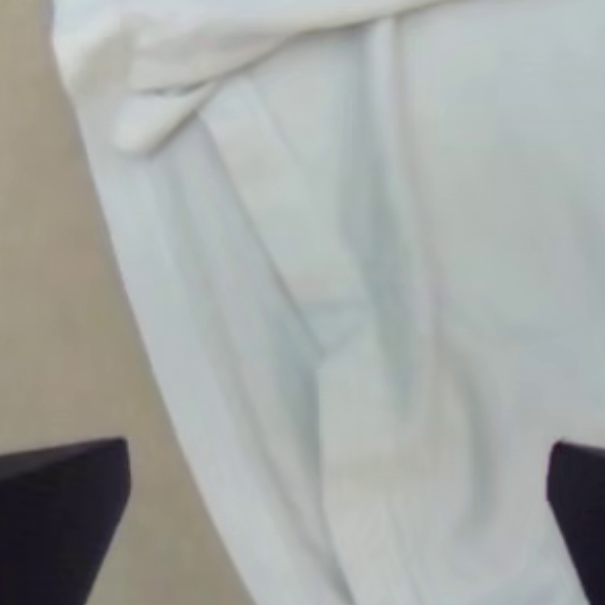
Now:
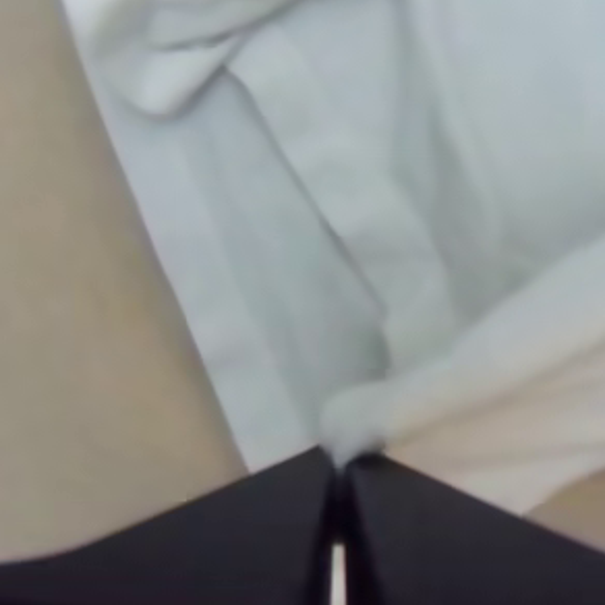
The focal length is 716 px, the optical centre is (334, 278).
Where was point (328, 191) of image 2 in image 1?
[279, 236]
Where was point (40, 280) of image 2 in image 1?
[17, 290]
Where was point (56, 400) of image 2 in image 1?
[21, 398]
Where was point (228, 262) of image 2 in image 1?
[183, 291]
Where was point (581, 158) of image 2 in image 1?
[527, 223]
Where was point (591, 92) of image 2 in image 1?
[545, 160]
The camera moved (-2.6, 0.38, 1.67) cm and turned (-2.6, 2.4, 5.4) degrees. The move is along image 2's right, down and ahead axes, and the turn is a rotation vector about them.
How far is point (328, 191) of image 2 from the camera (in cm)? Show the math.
In image 1: (279, 236)
Lens distortion: small
Without the rotation = (279, 236) rotated by (2.6, -2.4, -5.4) degrees = (243, 210)
Parallax in x = 243 - 328 = -85 px
Pixels from centre = 243 - 334 = -91 px
Depth = (focal length · move right - pixels from centre · move ahead) / parallax = (716 · (-2.6) - (-91) · 1.67) / (-85) = (-1861.6 - (-151.97)) / (-85) = -1709.63 / (-85) = 20.1 cm
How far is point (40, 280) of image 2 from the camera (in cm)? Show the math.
In image 1: (17, 290)
Lens distortion: too large to triangulate
Depth by eye ≈ 19.0 cm
